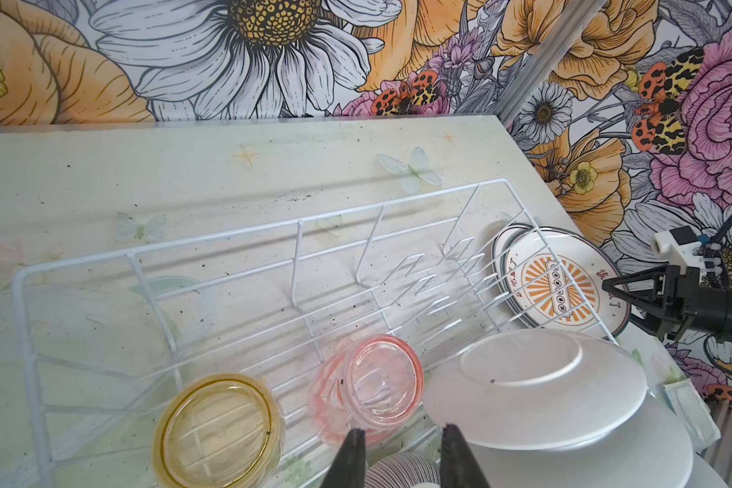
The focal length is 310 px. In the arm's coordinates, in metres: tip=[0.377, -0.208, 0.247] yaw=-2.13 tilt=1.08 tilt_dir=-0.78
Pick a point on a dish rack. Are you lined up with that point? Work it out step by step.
Dish rack: at (136, 319)
Spot straight below the gripper: (299, 473)
Error right in the picture ≈ -0.159 m
Error up in the picture ≈ 0.108 m
Picture right, in the arm's axes = (cos(yaw), sin(yaw)) = (cos(-2.13), sin(-2.13)) = (-0.531, -0.848)
Picture up, in the arm's axes = (-sin(yaw), cos(yaw)) = (0.848, -0.531)
Move = error right * picture right + error up * picture up = -0.159 * (-0.531, -0.848) + 0.108 * (0.848, -0.531) = (0.176, 0.077) m
Target = tip + move = (0.377, -0.208) + (0.176, 0.077) = (0.553, -0.131) m
Distance to move = sqrt(0.176^2 + 0.077^2) = 0.192 m
Lined up (within 0.02 m)? 0.192 >= 0.02, so no
